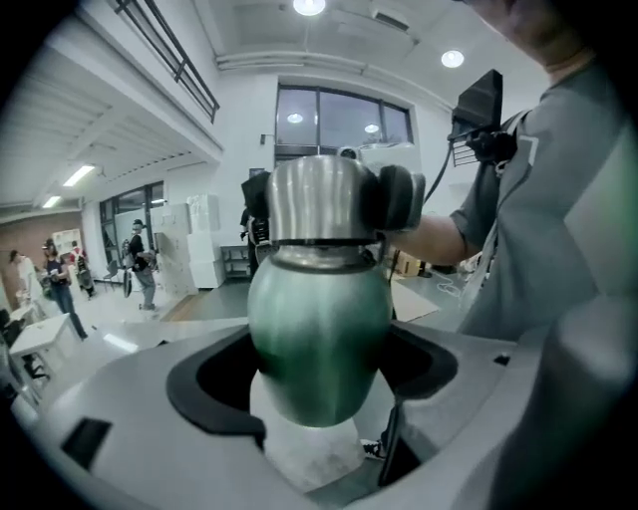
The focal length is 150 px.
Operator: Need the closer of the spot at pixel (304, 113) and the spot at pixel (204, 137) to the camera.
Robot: spot at pixel (204, 137)
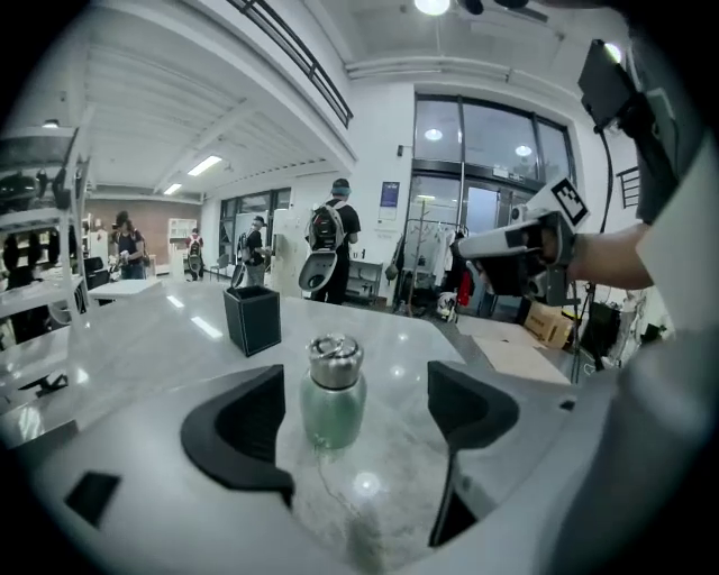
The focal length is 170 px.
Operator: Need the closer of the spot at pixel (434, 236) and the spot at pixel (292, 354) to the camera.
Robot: spot at pixel (292, 354)
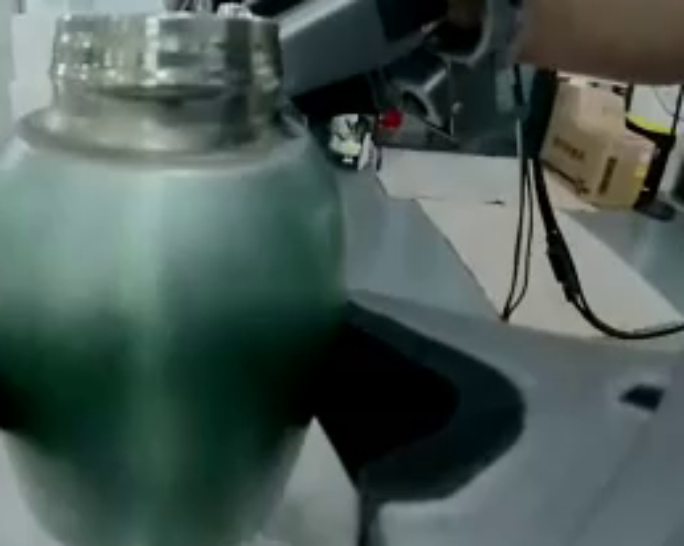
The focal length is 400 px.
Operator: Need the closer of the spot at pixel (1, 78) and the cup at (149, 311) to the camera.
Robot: cup at (149, 311)
